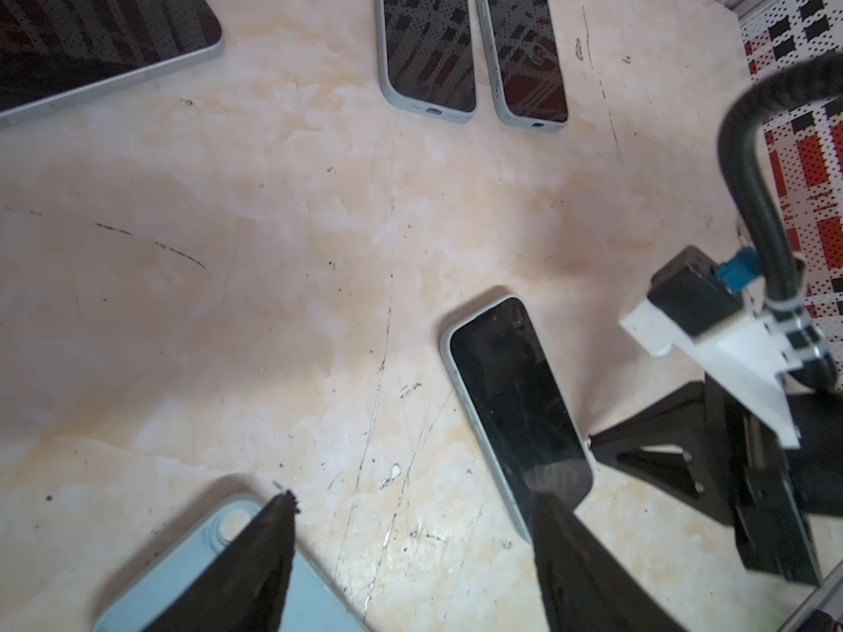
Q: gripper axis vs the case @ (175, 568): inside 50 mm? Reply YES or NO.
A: NO.
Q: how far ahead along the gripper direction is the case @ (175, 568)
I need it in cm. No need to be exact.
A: 3 cm forward.
